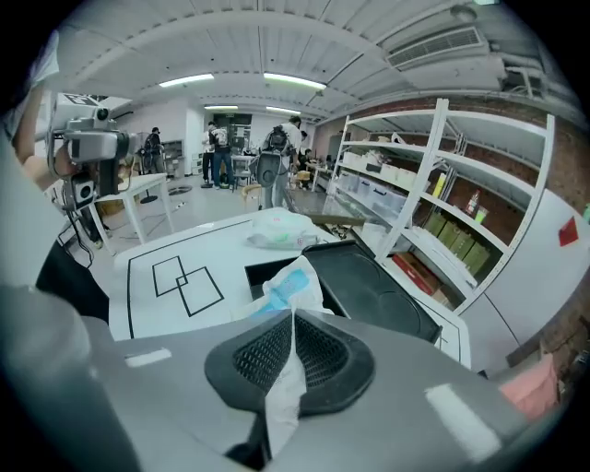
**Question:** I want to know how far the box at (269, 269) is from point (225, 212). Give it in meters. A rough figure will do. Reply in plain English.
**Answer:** Straight-line distance, the box at (269, 269) to point (225, 212): 2.3 meters.

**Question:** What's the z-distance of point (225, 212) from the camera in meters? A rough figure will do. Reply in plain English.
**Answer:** The range from the camera to point (225, 212) is 2.2 meters.

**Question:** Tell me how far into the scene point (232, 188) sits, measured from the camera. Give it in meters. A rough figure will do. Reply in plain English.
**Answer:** The estimated depth of point (232, 188) from the camera is 3.0 meters.

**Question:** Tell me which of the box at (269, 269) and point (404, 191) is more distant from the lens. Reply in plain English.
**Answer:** Checking the box at (269, 269) against point (404, 191), the farther from the camera turns out to be point (404, 191).

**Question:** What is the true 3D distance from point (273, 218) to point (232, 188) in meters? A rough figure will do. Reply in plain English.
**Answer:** distance from point (273, 218) to point (232, 188) is roughly 3.2 meters

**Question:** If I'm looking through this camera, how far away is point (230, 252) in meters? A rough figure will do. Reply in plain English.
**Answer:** The range from the camera to point (230, 252) is 0.3 meters.

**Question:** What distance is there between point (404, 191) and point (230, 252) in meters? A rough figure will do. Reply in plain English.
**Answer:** From point (404, 191) to point (230, 252) it is 2.0 meters.

